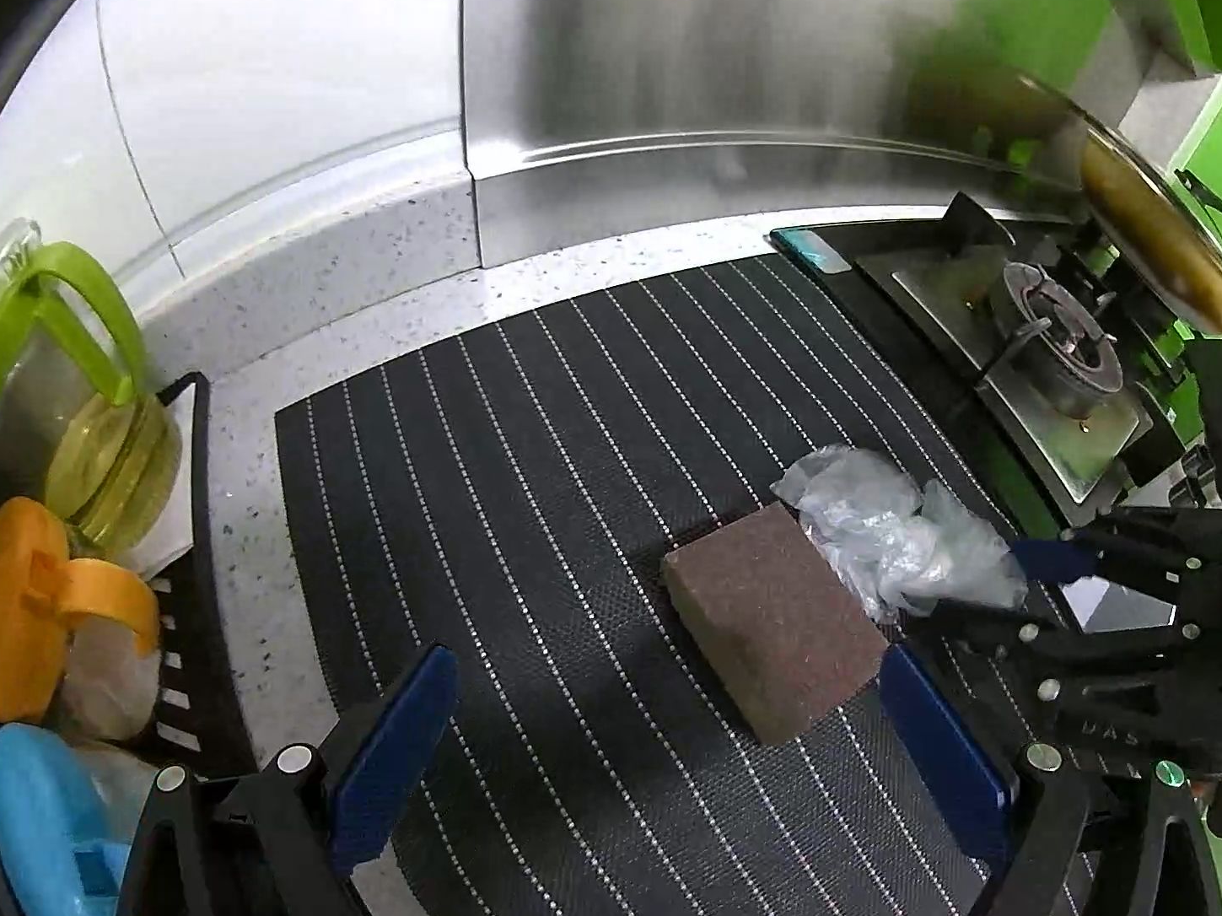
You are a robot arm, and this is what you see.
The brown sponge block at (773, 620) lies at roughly 15.9cm from the camera.
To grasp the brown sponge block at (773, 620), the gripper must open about 5.1cm.
